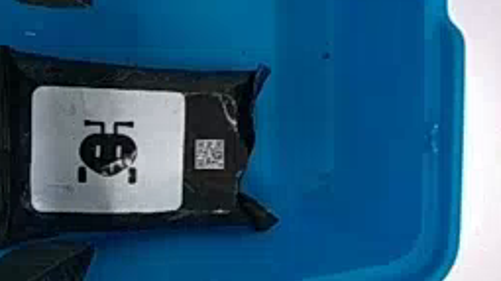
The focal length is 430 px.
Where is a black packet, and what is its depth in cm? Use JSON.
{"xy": [118, 142], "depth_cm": 18.9}
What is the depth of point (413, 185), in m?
0.20
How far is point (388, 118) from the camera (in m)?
0.21
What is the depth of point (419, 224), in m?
0.20
